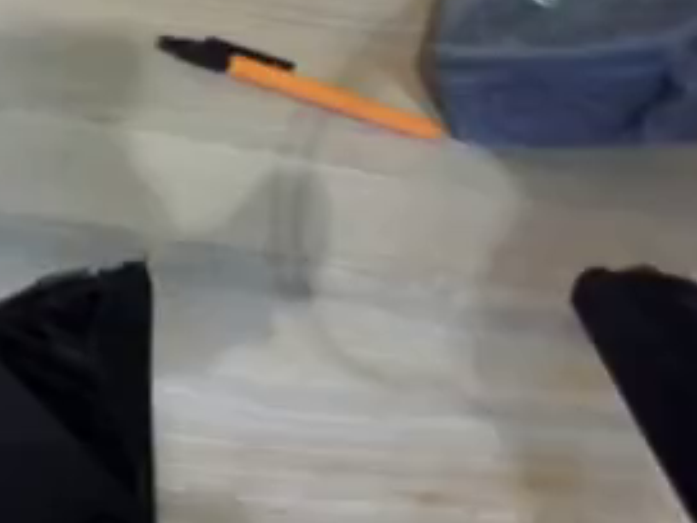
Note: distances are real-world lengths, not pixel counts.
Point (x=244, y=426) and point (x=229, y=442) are 1.0 cm apart.
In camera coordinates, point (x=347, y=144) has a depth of 45.6 cm.
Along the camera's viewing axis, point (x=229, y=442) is 45.4 cm out.
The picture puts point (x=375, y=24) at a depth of 45.2 cm.
